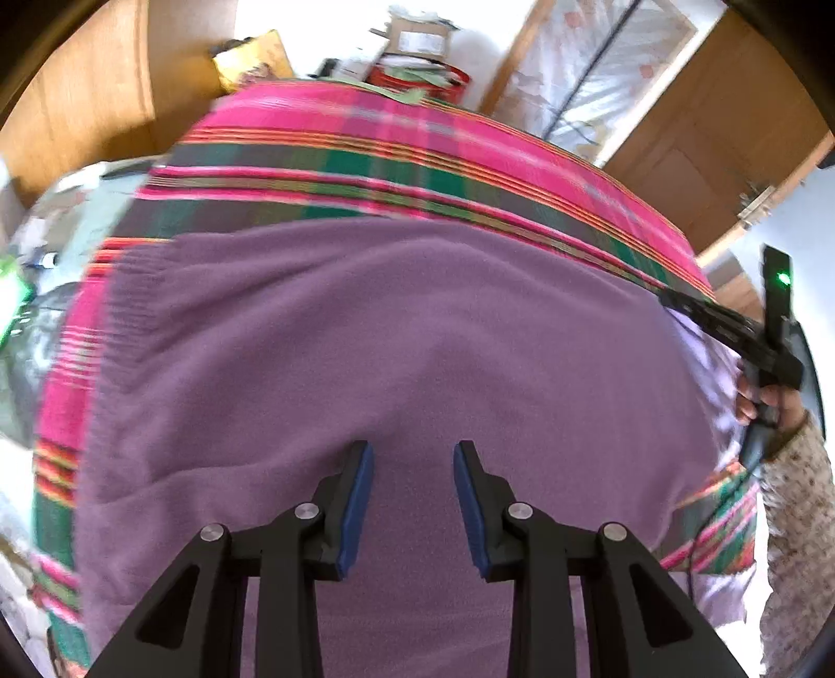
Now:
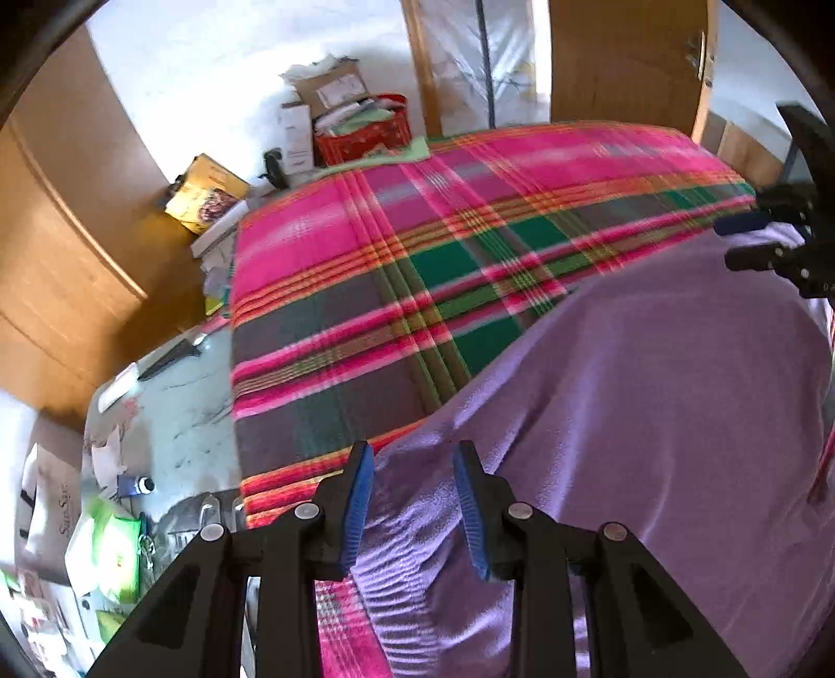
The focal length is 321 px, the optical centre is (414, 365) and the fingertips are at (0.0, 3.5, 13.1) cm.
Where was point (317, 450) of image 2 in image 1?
[159, 234]
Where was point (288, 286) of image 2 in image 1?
[233, 133]
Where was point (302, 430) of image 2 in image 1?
[163, 218]
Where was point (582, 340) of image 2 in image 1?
[389, 245]
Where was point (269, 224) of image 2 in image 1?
[261, 92]
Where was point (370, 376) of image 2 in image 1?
[228, 203]
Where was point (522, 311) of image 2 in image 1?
[373, 214]
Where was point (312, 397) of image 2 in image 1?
[186, 201]
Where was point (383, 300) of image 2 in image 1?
[279, 164]
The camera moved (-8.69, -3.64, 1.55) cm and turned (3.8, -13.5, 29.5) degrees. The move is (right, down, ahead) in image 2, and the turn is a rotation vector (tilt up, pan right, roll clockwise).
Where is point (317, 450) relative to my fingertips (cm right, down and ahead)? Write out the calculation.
In image 1: (159, 234)
Lens distortion: too large to triangulate
Depth by eye ~ 15.8 cm
Right of the camera ~ -5.1 cm
Down from the camera ~ 4.4 cm
Offset = (right, down, depth) - fingertips = (-5.1, 4.4, 15.8) - (0.0, 3.5, 13.1) = (-5.1, 0.9, 2.7) cm
Is that point where the fingertips would close? no
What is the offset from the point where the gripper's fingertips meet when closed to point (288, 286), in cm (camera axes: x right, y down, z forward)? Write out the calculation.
In image 1: (233, 133)
Lens distortion: too large to triangulate
Depth by eye ~ 21.9 cm
Right of the camera ~ -9.3 cm
Down from the camera ~ -5.9 cm
Offset = (right, down, depth) - fingertips = (-9.3, -5.9, 21.9) - (0.0, 3.5, 13.1) = (-9.3, -9.4, 8.8) cm
Is that point where the fingertips would close? no
